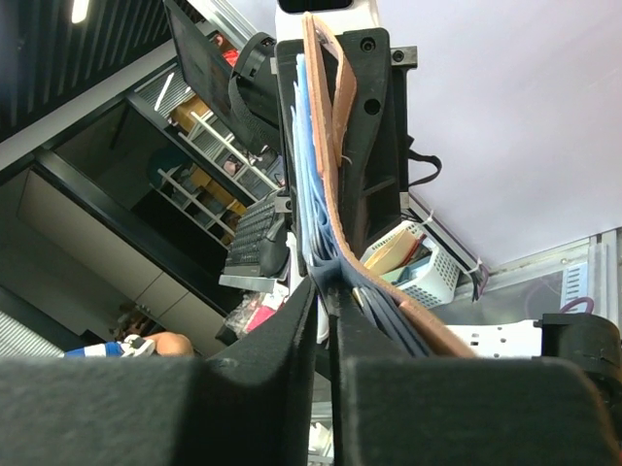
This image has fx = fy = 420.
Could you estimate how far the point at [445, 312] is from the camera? Its depth is about 0.81 m.
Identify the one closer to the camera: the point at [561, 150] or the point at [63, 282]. The point at [561, 150] is in front.
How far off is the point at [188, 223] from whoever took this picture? Around 4.47 m.
